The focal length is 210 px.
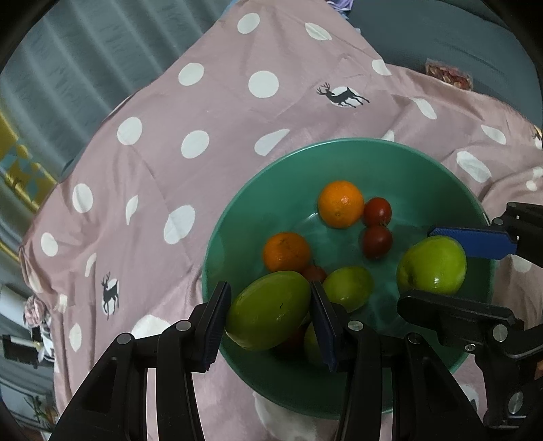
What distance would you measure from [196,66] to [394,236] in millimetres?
532

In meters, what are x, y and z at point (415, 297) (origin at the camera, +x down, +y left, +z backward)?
(0.025, -0.057, -0.064)

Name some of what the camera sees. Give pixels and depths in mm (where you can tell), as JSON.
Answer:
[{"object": "pink cloth", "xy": [169, 112], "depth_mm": 385}, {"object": "small packet", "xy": [448, 75]}, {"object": "large green fruit", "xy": [268, 314], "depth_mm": 91}, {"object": "green bowl", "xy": [237, 217], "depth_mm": 178}]

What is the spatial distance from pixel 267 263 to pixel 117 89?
0.93m

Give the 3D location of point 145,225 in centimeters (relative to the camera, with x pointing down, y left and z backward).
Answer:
(-1.3, 23.2, -34.1)

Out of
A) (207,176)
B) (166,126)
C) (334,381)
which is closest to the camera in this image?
(334,381)

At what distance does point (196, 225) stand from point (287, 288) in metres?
0.23

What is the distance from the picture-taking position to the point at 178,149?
40.2 centimetres

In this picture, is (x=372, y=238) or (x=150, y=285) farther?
(x=150, y=285)

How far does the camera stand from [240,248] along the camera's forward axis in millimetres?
181

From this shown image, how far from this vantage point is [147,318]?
201mm

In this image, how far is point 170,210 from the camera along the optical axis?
332mm

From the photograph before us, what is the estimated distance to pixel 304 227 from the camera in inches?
8.49

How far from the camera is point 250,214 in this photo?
187 millimetres

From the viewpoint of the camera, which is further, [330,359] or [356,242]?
[356,242]

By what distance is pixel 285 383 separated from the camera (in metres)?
0.10

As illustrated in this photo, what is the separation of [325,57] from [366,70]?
0.10 metres

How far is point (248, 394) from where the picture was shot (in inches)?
5.65
